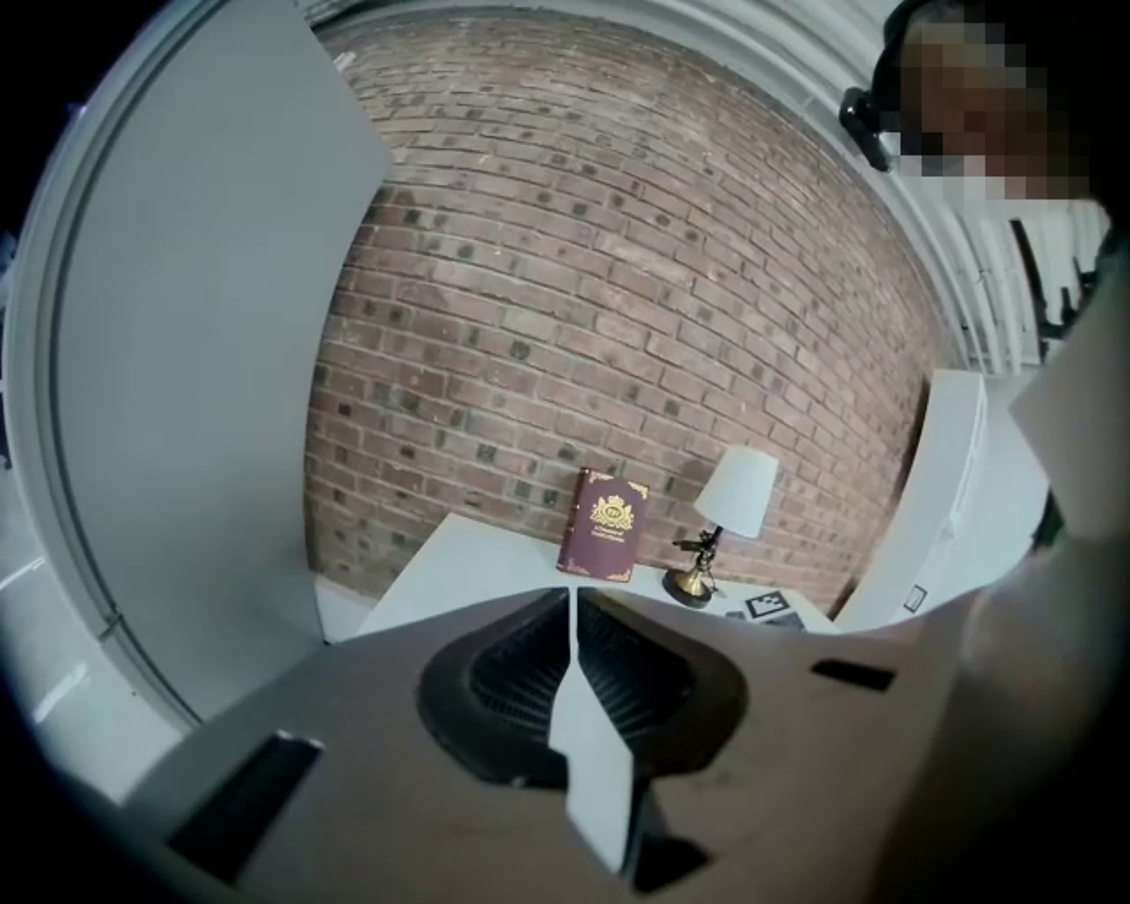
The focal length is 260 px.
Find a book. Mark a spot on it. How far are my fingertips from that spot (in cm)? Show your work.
Where the fingertips would meet: pixel (585, 575), depth ~ 11.0 cm
Book: pixel (606, 516), depth ~ 55.0 cm
Forward = object depth - fingertip depth = 55.0 - 11.0 = 44.0 cm
Right of the fingertips ~ 7.5 cm
Down from the fingertips ~ 8.0 cm
Total distance = sqrt(forward**2 + right**2 + down**2) = sqrt(44.0**2 + 7.5**2 + 8.0**2) = 45.3 cm
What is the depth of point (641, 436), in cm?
60.1
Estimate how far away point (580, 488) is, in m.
0.55
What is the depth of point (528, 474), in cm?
59.8
